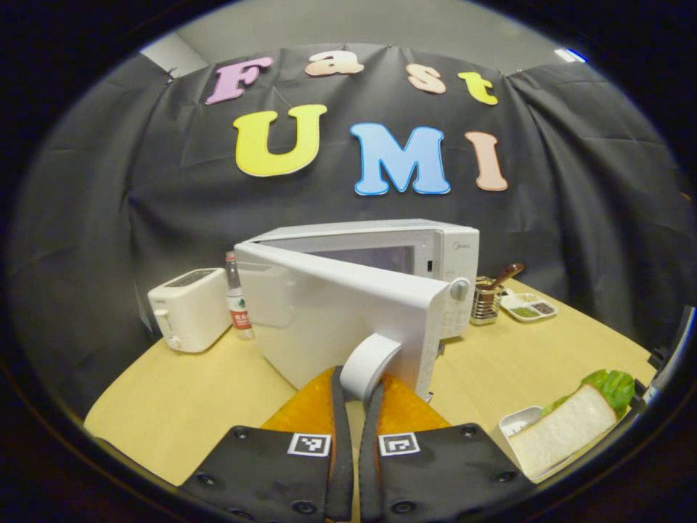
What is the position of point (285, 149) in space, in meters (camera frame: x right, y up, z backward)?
(-0.222, 0.448, -0.709)

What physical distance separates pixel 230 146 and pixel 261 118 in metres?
0.17

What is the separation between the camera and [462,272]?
404mm

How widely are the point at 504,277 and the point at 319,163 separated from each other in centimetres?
68.8

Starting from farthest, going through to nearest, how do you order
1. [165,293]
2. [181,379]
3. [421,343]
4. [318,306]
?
1. [165,293]
2. [181,379]
3. [318,306]
4. [421,343]

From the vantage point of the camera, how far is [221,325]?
547 millimetres

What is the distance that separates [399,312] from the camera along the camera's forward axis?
4.84 inches

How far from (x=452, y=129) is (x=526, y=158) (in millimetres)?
432

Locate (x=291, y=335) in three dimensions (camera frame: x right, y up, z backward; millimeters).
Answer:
(-66, -96, -247)

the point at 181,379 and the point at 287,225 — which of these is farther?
the point at 287,225

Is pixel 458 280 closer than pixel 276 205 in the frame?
Yes

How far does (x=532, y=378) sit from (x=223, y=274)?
811 millimetres

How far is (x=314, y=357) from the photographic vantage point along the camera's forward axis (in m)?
0.21

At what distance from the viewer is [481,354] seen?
15.58 inches

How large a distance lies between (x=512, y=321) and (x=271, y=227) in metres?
0.82

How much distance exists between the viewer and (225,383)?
1.159 ft

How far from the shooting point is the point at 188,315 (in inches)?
16.79

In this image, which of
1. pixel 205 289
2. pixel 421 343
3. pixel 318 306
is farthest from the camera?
pixel 205 289

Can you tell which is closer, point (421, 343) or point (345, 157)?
point (421, 343)

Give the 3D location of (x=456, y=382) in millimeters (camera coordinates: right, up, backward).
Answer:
(192, -246, -331)

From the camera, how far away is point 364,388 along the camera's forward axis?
0.11m

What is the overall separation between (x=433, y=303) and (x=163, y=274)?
0.98m

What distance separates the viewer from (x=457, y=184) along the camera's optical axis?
79.1 cm
